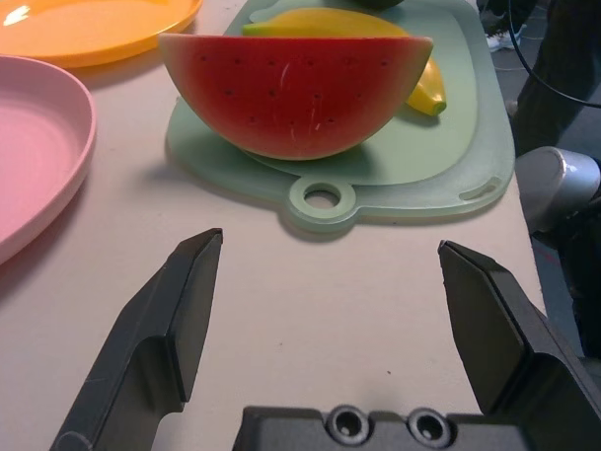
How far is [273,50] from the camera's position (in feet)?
0.61

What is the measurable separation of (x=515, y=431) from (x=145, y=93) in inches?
11.62

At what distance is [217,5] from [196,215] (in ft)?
0.92

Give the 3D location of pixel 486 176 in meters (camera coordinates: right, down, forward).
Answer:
(0.104, -0.028, 0.218)

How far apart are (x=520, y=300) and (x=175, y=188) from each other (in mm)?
183

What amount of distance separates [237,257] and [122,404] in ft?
0.40

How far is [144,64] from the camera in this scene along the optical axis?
0.31 metres

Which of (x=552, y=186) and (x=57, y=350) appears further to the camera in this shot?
(x=552, y=186)

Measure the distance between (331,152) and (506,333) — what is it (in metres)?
0.14

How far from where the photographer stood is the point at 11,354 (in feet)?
0.52

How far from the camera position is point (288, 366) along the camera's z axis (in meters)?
0.16

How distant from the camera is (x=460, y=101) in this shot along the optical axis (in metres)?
0.27

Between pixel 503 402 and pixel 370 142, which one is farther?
pixel 370 142

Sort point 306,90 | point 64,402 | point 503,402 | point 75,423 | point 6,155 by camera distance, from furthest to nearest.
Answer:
point 6,155
point 306,90
point 64,402
point 503,402
point 75,423

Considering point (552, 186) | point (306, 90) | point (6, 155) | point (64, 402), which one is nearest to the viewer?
point (64, 402)

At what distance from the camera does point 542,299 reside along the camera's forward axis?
0.583ft

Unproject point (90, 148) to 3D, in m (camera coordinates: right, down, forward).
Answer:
(-0.110, -0.040, 0.201)

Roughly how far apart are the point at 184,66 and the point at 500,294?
176mm

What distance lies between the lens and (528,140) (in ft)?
4.58

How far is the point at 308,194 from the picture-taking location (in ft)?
0.70

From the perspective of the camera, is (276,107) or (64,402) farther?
(276,107)

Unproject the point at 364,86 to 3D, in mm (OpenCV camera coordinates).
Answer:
(32, -69, 192)

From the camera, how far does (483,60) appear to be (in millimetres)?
304
